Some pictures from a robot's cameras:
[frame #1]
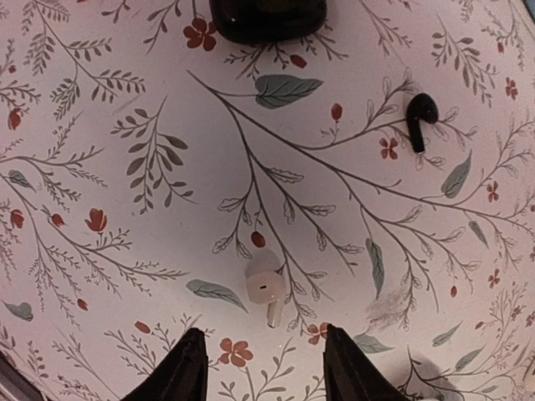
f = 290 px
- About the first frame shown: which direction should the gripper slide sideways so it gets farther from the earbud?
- Left
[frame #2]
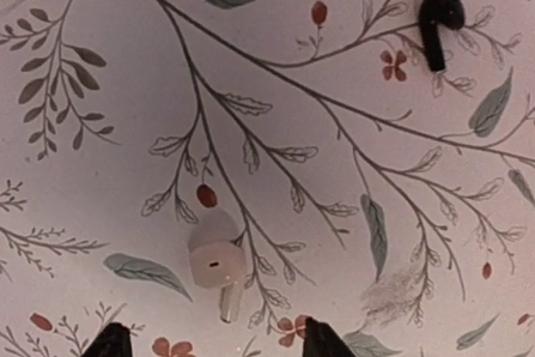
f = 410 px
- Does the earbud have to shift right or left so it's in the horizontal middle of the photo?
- Left
